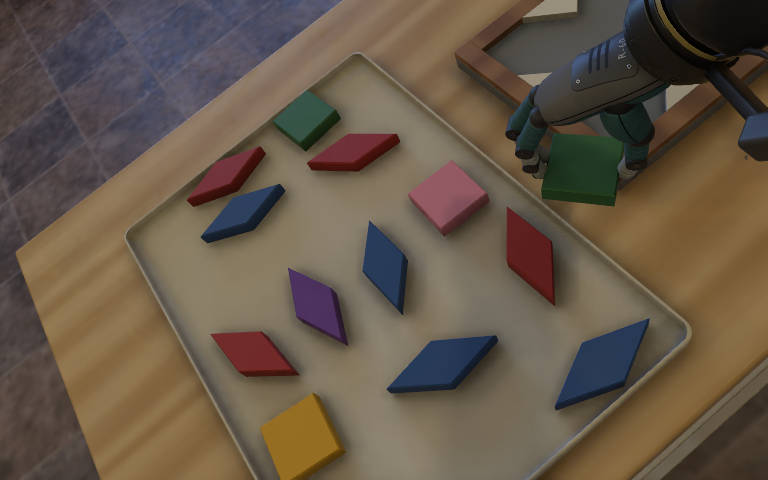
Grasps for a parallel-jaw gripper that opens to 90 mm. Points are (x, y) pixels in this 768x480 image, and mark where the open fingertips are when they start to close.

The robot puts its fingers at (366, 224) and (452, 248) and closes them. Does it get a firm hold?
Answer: No

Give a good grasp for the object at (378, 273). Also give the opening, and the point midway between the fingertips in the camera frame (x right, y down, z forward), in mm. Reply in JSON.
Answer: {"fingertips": [[356, 271], [420, 269]], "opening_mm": 58, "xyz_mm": [3, 26, 536]}

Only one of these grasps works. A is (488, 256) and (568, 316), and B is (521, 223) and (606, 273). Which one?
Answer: A

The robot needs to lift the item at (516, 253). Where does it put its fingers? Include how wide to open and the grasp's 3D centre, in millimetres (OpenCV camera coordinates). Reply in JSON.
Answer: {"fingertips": [[505, 283], [557, 236]], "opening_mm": 59, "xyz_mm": [121, 16, 502]}

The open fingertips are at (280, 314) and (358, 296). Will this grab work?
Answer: Yes

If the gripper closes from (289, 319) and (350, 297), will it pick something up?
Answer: Yes

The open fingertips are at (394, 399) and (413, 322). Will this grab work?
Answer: No

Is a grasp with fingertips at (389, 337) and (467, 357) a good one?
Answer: No

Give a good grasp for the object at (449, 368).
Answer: [[441, 332], [445, 404]]

